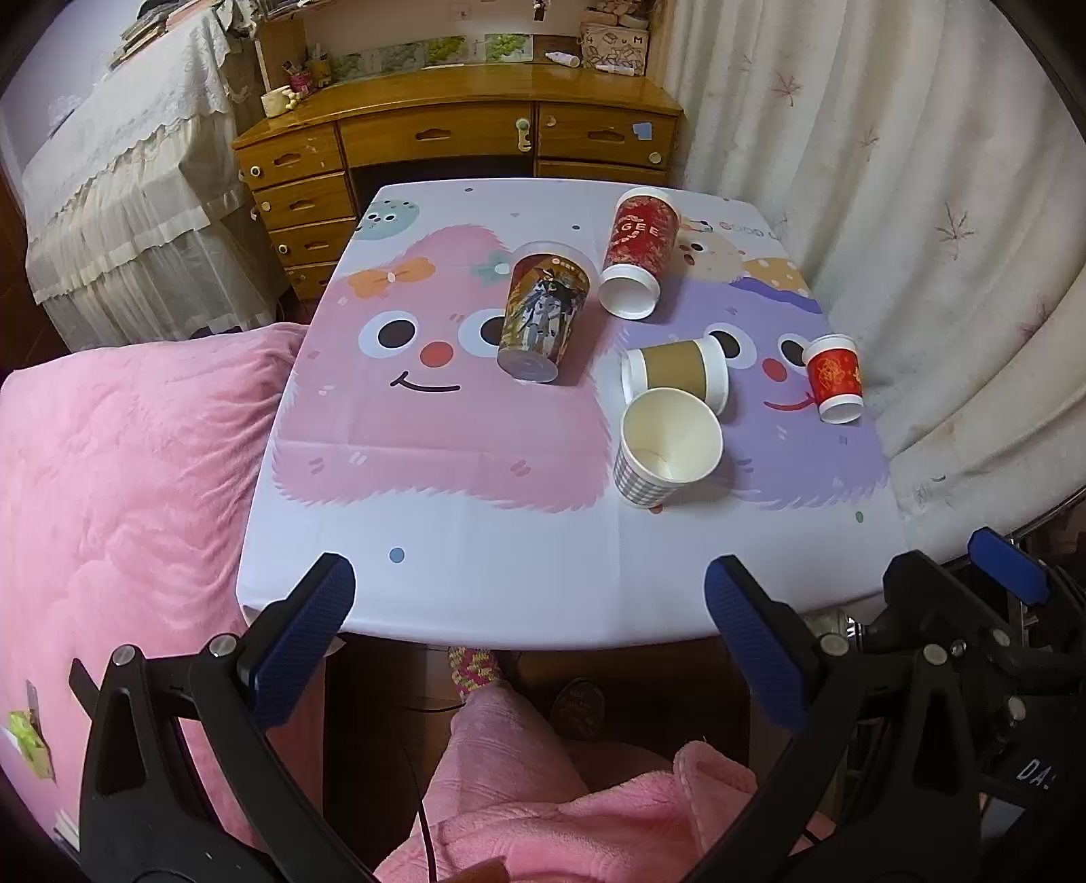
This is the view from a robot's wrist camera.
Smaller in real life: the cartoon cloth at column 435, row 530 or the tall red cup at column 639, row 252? tall red cup
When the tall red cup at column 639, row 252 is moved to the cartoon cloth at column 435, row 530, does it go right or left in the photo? left
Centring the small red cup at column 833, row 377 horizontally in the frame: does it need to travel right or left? left
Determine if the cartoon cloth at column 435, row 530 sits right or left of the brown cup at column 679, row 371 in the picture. left
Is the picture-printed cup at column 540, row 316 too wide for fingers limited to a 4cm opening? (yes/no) Yes
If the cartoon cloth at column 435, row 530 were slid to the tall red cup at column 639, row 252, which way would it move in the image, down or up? up
